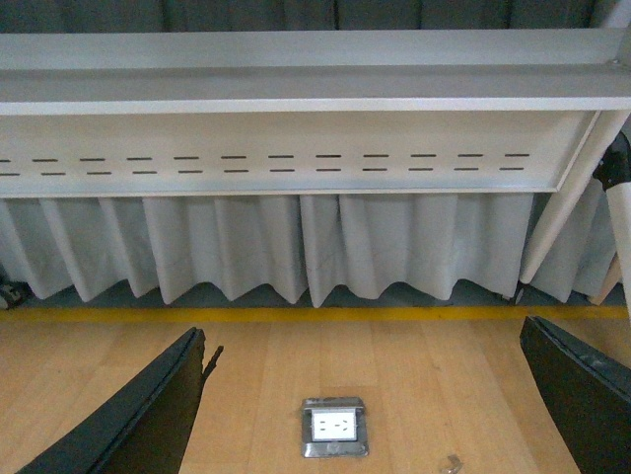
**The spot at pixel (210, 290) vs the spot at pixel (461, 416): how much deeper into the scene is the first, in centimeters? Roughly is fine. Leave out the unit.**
32

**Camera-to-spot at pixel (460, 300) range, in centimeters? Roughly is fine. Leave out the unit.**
100

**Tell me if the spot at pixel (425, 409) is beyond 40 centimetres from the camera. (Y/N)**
Y

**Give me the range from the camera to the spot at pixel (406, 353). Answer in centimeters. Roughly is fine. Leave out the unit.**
87

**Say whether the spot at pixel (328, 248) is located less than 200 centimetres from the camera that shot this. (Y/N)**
Y

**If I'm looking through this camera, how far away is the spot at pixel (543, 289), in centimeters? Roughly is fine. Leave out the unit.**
92

